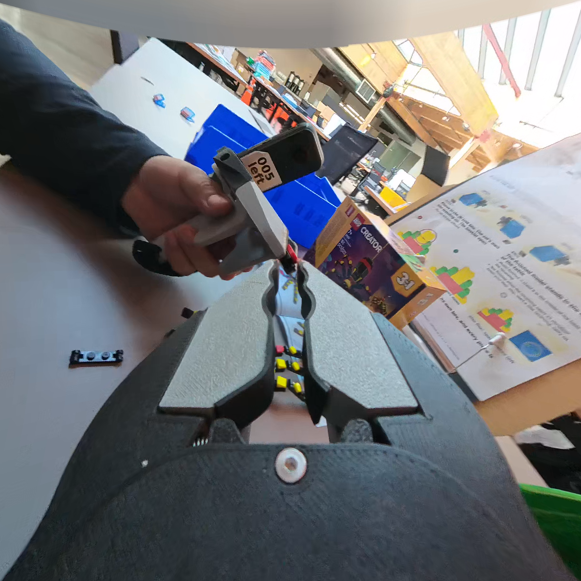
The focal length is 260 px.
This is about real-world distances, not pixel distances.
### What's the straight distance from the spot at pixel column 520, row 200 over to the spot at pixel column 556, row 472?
182.7 cm.

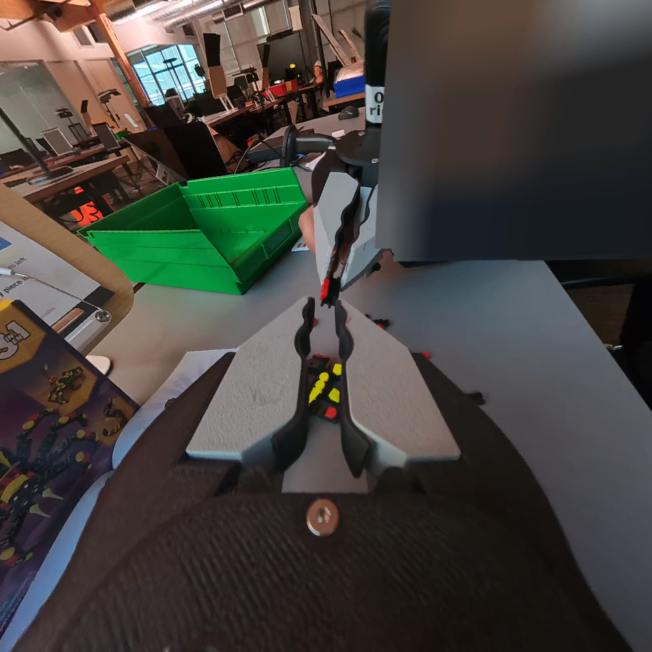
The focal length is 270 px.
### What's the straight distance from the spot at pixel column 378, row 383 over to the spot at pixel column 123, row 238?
44.4 cm.

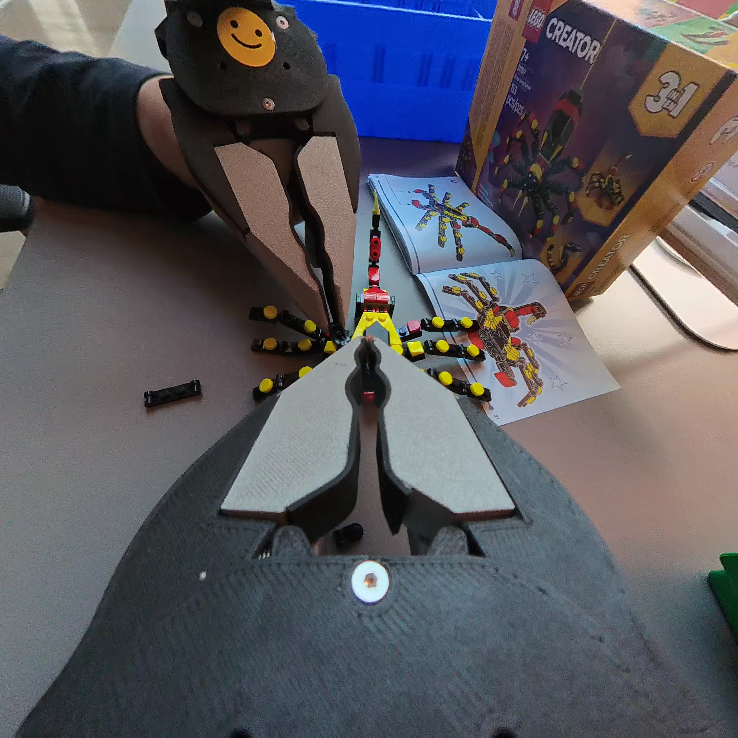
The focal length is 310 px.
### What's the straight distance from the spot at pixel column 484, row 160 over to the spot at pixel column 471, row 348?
20.3 cm.

